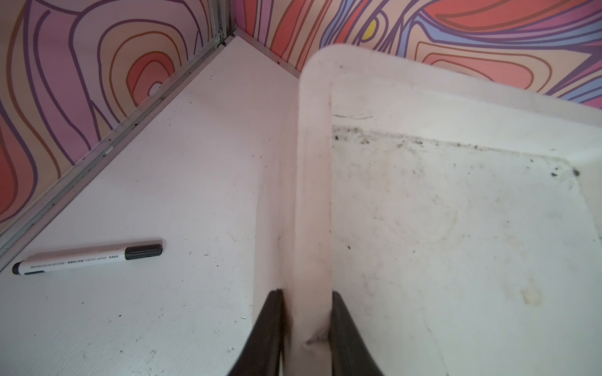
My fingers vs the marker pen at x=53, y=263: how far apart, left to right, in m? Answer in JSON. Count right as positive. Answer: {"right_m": -0.30}
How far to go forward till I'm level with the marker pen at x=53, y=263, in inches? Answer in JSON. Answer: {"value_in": 5}
